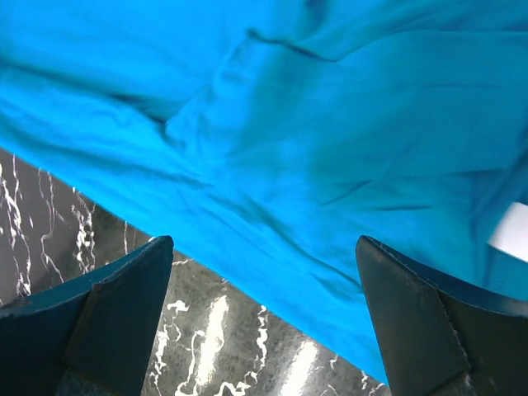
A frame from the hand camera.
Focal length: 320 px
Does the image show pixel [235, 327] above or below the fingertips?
below
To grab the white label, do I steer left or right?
right
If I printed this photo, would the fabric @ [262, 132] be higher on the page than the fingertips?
yes
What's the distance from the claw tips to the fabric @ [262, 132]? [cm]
7.7
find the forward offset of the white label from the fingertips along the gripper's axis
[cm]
0.8
